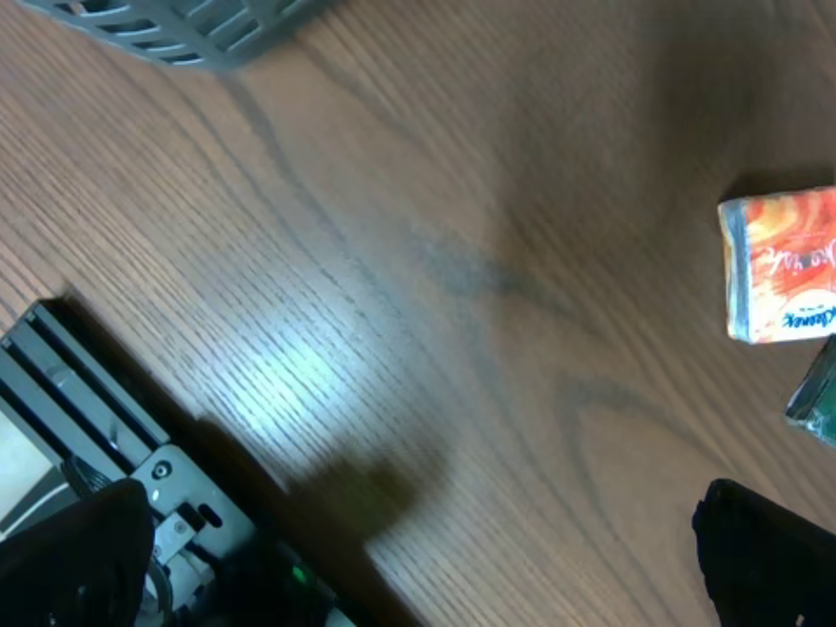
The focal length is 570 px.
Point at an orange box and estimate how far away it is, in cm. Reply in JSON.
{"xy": [784, 229], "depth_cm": 27.1}
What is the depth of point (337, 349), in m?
0.317
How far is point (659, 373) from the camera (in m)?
0.310
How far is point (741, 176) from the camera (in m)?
0.301
